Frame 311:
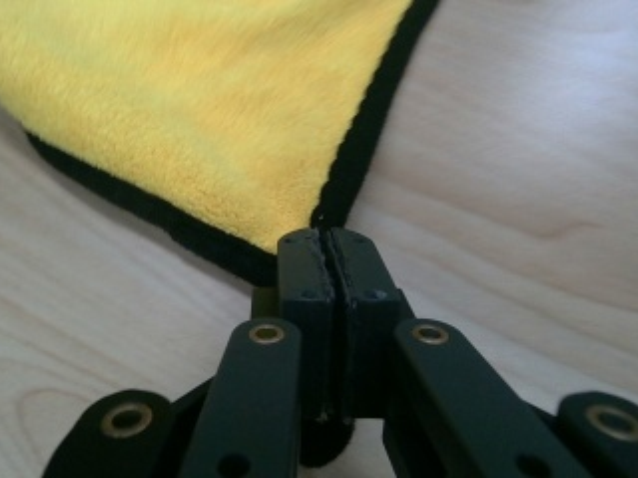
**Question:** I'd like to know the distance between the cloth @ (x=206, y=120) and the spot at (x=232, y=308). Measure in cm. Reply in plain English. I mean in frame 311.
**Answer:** Around 6.0 cm.

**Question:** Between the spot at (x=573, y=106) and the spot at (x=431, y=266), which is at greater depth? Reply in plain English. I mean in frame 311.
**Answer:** That's the spot at (x=573, y=106).

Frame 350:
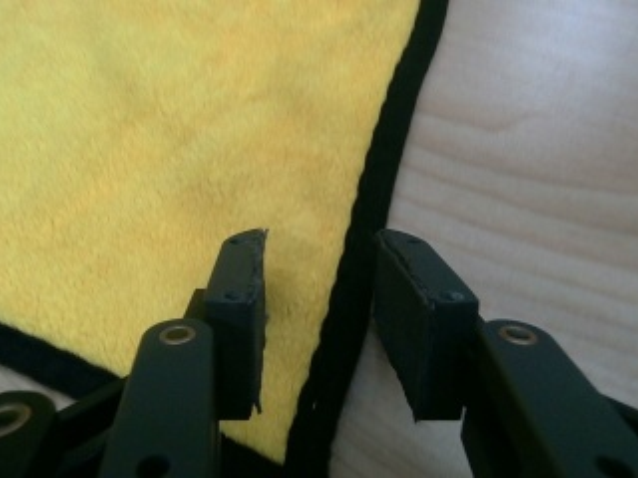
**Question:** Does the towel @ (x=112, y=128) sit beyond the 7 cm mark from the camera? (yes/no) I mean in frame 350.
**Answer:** Yes

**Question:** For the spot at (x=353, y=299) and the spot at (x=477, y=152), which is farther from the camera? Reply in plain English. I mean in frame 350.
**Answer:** The spot at (x=477, y=152) is further.

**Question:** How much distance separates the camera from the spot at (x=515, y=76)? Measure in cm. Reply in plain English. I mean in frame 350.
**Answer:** Close to 15.0 cm.

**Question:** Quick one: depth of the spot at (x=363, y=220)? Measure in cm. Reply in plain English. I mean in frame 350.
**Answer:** It's 12.6 cm away.

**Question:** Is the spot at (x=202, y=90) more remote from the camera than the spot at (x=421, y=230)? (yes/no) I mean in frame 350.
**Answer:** Yes

